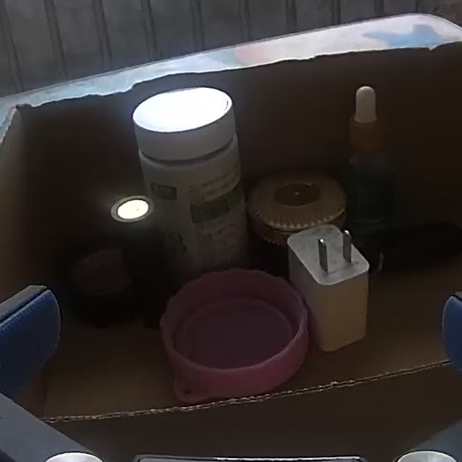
Q1. If the camera pans right, does the white plug-in charger leave the frame later or earlier than whatever is at the centre right now?
A1. later

Q2. After a quarter turn to the right, which edge would the white plug-in charger be closer to, the bottom or top?
A2. bottom

